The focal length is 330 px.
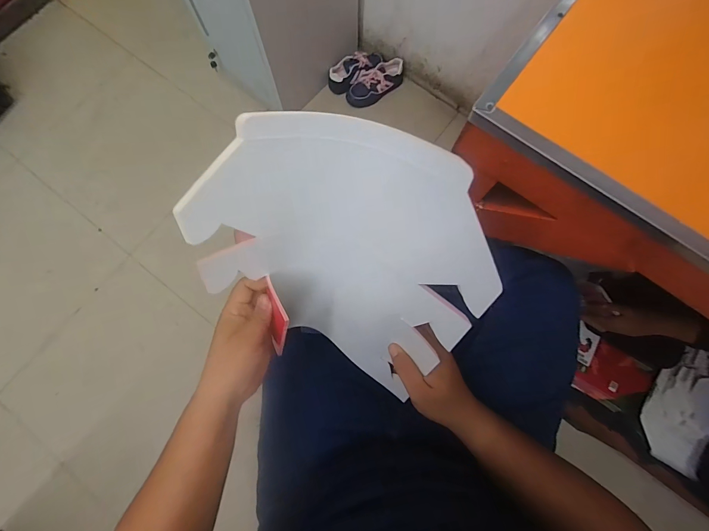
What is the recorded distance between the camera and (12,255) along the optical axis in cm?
121.3

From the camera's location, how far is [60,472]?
106.2 cm

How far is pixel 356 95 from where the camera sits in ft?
4.273

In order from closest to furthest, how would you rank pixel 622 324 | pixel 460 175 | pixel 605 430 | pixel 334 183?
pixel 460 175
pixel 334 183
pixel 622 324
pixel 605 430

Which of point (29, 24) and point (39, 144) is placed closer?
point (39, 144)

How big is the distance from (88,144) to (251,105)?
2.173 feet

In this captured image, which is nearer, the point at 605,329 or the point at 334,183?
the point at 334,183

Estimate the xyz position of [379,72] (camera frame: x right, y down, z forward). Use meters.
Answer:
(0.093, -0.724, 1.257)

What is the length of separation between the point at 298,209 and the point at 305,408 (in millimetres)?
347

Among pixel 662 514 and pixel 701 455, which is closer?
pixel 701 455

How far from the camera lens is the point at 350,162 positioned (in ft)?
0.850

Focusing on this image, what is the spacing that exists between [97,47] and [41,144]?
0.495m

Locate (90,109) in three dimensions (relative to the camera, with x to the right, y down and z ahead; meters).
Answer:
(-1.047, -0.621, 1.330)

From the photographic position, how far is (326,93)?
1.330 m

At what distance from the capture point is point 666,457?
853mm

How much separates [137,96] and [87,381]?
3.539 feet

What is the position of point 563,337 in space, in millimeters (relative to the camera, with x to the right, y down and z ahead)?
(297, 103, 474)

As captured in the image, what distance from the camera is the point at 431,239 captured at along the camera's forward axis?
28.0 centimetres

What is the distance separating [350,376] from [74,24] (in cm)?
194.9

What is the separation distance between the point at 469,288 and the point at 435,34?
3.844 ft

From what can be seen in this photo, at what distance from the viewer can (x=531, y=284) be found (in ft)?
1.491

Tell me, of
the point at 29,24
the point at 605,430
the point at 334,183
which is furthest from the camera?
the point at 29,24

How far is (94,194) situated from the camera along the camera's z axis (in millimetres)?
1275
